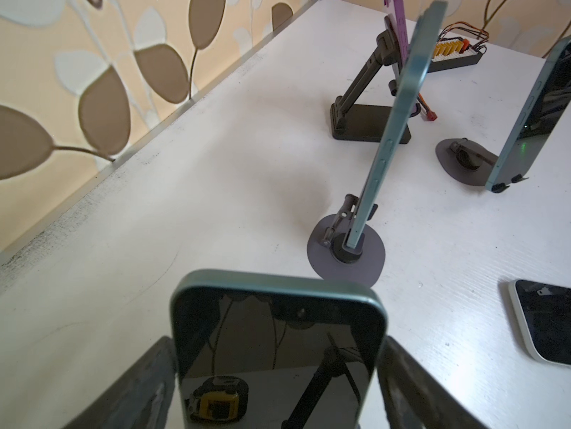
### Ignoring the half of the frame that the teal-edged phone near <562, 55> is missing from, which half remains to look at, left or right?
Right.

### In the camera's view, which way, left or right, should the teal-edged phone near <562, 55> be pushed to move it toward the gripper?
Left.

